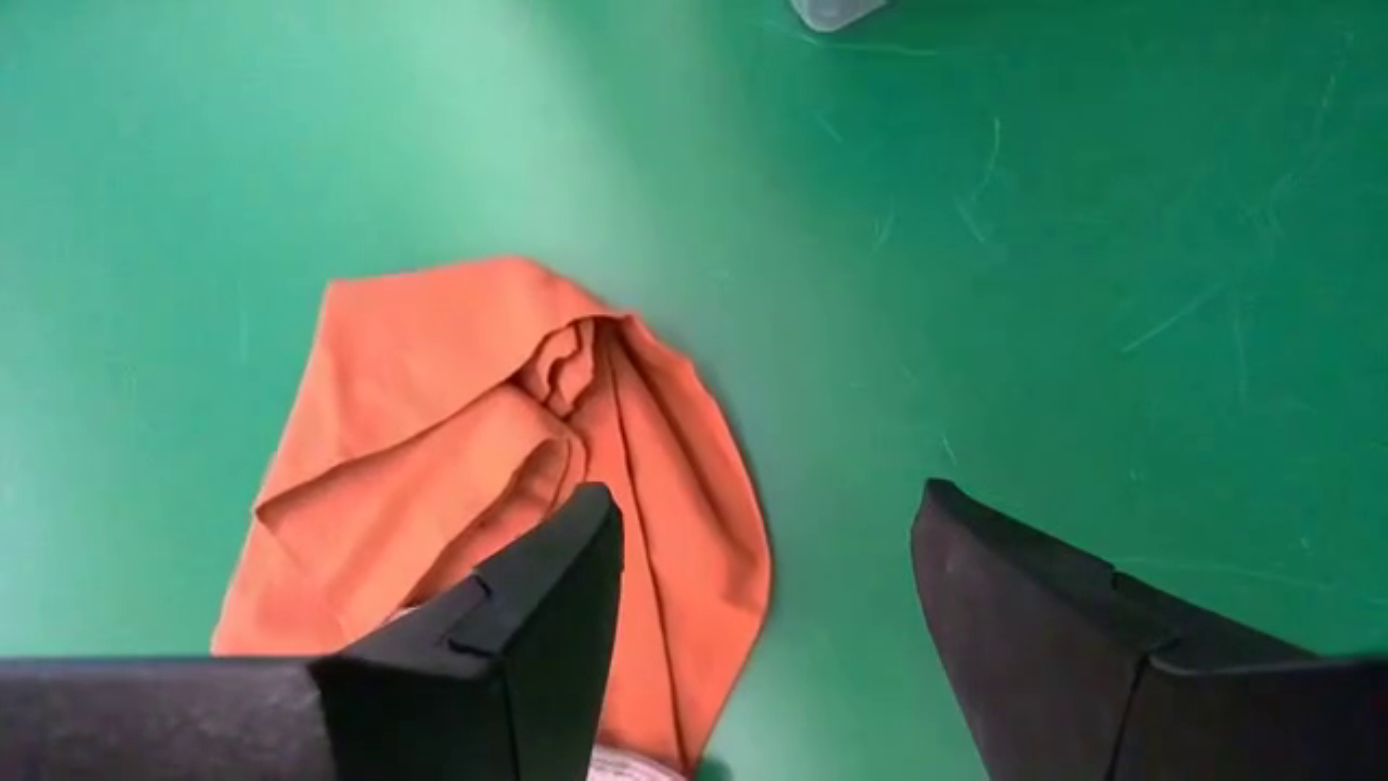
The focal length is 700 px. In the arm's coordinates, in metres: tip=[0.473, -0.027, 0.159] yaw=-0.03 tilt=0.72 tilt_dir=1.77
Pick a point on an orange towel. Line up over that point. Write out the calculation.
Orange towel: at (493, 391)
Spot straight below the gripper: (815, 590)
Error right in the picture: about -0.106 m
Error up in the picture: about 0.068 m
Picture right, in the arm's axes = (cos(yaw), sin(yaw)) = (cos(-0.03), sin(-0.03)) = (1.000, -0.030)
Picture up, in the arm's axes = (-sin(yaw), cos(yaw)) = (0.030, 1.000)
Move = error right * picture right + error up * picture up = -0.106 * (1.000, -0.030) + 0.068 * (0.030, 1.000) = (-0.104, 0.071) m
Target = tip + move = (0.473, -0.027) + (-0.104, 0.071) = (0.369, 0.044) m
Length of the move = sqrt((-0.104)^2 + 0.071^2) = 0.126 m
Lined up before moving (within 0.02 m)? 0.126 >= 0.02, so no
